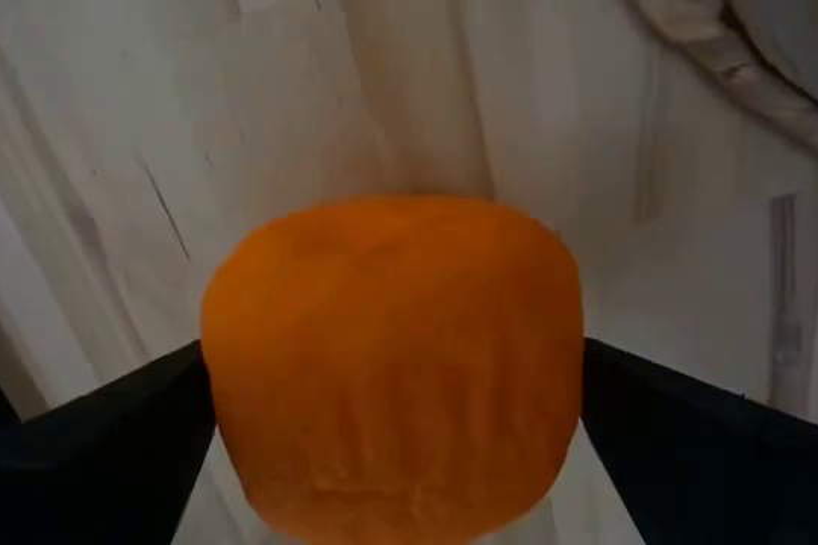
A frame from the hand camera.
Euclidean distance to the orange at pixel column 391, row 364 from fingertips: 3.1 cm.
